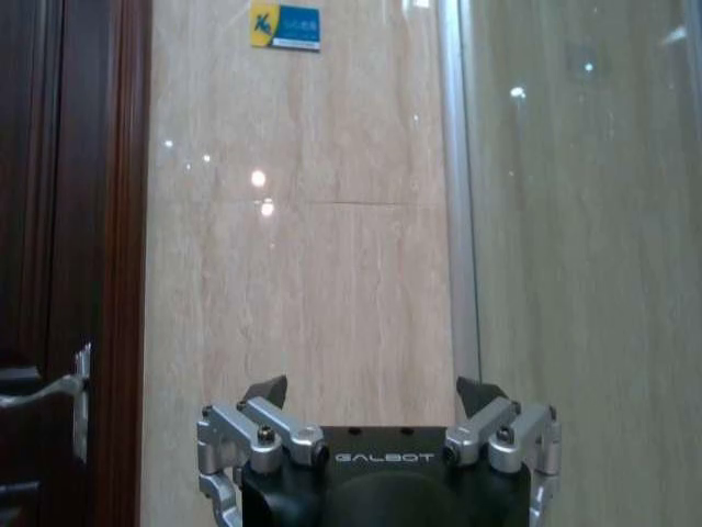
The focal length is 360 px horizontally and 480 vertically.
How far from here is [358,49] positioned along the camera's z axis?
2.154 feet

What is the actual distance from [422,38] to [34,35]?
726 mm

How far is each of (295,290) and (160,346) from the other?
219mm

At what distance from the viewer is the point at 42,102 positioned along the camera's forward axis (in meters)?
0.656

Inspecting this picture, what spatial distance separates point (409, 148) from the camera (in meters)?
0.649

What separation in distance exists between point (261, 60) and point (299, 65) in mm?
68

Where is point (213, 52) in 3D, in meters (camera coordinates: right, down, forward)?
(-0.250, -0.283, 0.622)

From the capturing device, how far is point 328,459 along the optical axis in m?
0.129

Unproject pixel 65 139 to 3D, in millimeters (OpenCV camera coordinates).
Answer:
(-533, -174, 648)

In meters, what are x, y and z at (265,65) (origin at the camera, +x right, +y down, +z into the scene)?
(-0.159, -0.268, 0.628)

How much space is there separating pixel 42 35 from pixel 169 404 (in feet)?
1.891

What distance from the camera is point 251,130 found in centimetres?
61.1

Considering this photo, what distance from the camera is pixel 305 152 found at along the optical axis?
2.031 ft

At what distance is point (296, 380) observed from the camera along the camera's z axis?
57.7 cm

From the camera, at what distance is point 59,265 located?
63.0 centimetres

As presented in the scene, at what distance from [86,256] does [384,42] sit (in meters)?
0.618

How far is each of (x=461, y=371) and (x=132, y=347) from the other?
0.541 m

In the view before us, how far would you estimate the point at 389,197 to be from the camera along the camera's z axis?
633 millimetres
